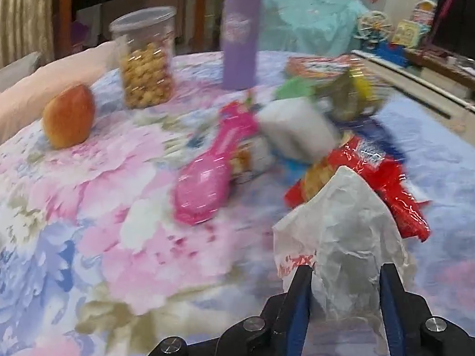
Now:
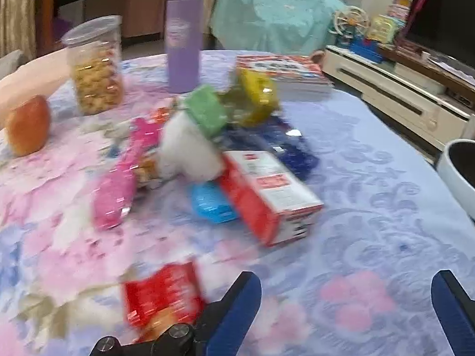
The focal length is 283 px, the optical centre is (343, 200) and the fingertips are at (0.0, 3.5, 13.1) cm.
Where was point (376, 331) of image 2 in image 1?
out of view
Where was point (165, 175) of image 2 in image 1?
[259, 168]
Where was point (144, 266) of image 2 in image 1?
[250, 263]
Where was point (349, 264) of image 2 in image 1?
[452, 253]
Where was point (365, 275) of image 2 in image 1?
[470, 262]
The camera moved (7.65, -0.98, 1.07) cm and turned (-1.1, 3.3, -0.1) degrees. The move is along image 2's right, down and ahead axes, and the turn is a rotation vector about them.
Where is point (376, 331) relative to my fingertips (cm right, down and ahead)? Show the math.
Match in image 1: out of view, so can't triangulate
Estimated depth ≈ 17.8 cm
Right of the camera ≈ 2.2 cm
Down from the camera ≈ 8.9 cm
From the fingertips = (right, down, depth) − fingertips = (2.2, 8.9, 17.8) − (0.0, 3.5, 13.1) = (2.2, 5.4, 4.7) cm
Between the fingers? no
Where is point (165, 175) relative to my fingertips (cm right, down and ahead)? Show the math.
Match in image 1: (259, 168)
Lens distortion: too large to triangulate
Estimated depth ≈ 22.3 cm
Right of the camera ≈ -16.4 cm
Down from the camera ≈ -2.3 cm
From the fingertips = (right, down, depth) − fingertips = (-16.4, -2.3, 22.3) − (0.0, 3.5, 13.1) = (-16.4, -5.8, 9.2) cm
Between the fingers? no
